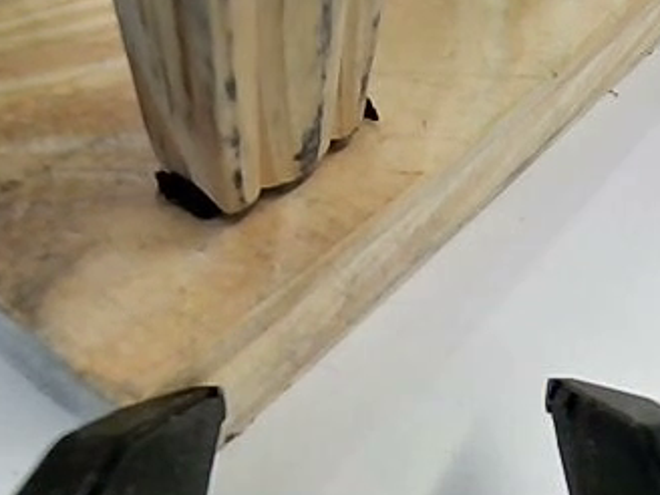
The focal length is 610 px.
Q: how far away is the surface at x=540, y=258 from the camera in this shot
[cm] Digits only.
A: 15.8
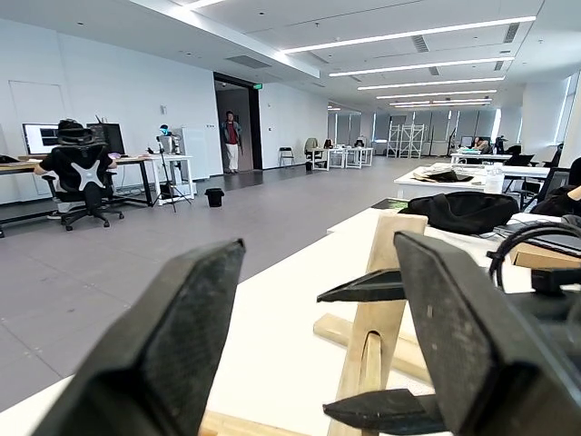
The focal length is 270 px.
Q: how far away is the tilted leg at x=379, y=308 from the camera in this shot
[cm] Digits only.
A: 18.4
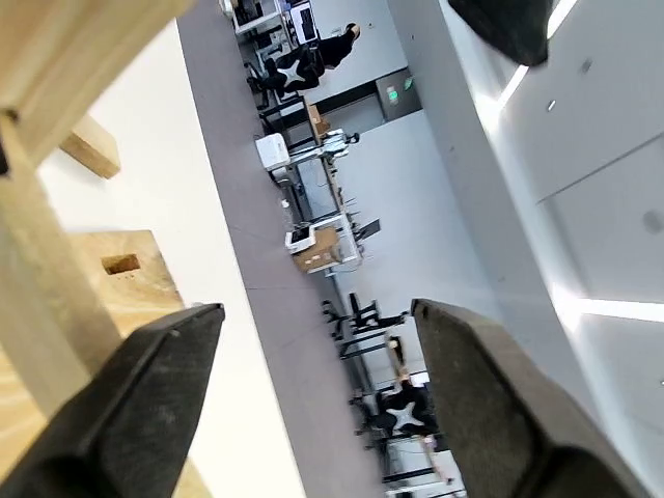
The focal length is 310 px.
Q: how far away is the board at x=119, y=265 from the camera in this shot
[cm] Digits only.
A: 23.3
